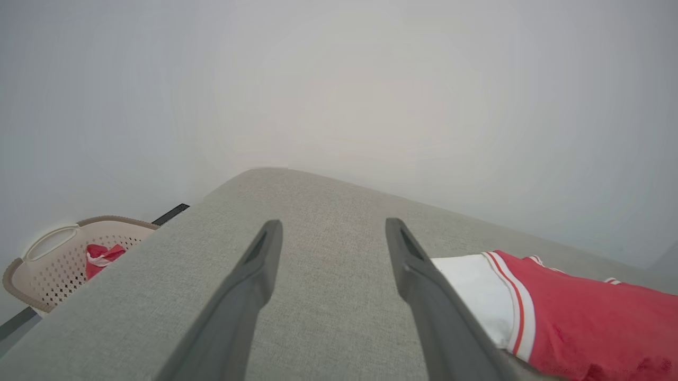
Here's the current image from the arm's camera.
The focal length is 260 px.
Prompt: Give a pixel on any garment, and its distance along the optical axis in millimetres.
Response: (x=582, y=323), 208 millimeters

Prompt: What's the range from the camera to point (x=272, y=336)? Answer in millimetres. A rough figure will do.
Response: Roughly 224 millimeters

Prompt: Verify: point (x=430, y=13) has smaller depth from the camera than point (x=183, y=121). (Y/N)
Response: Y

